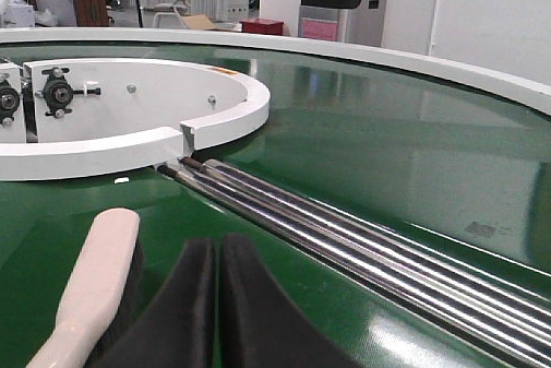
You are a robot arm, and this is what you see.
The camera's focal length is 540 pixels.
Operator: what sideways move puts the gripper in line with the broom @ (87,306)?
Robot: Left by 0.073 metres
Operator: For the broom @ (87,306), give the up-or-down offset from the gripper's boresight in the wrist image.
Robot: Down by 0.137 metres
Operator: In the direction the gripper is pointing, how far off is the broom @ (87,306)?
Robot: 0.164 metres
